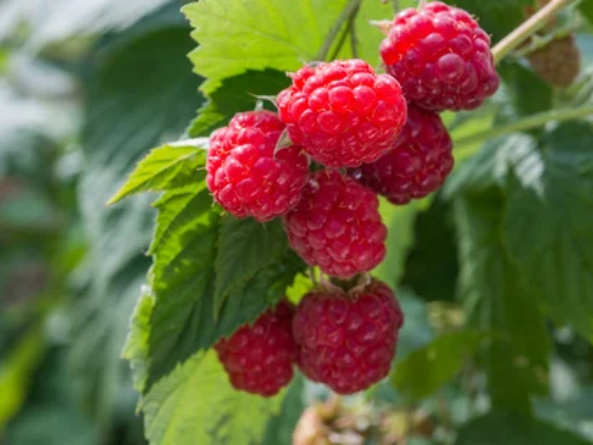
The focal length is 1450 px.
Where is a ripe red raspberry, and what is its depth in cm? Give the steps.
Position in the image: (343, 113)
Endpoints: (277, 102), (403, 121)
Apparent span = sqrt((403 - 277)**2 + (121 - 102)**2) = 127 px
True span ~ 2.0 cm
Distance = focal length * true span / apparent span = 1450 * 2.0 / 127 = 22.8 cm
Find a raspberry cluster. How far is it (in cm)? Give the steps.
Position in the image: (346, 189)
Endpoints: (262, 393), (421, 5)
Apparent span = sqrt((421 - 262)**2 + (393 - 5)**2) = 419 px
True span ~ 6.8 cm
Distance = focal length * true span / apparent span = 1450 * 6.8 / 419 = 23.5 cm
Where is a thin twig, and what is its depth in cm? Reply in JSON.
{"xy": [537, 123], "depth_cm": 26.4}
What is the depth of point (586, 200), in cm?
29.3
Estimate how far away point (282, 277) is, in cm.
25.0
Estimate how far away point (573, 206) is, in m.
0.295
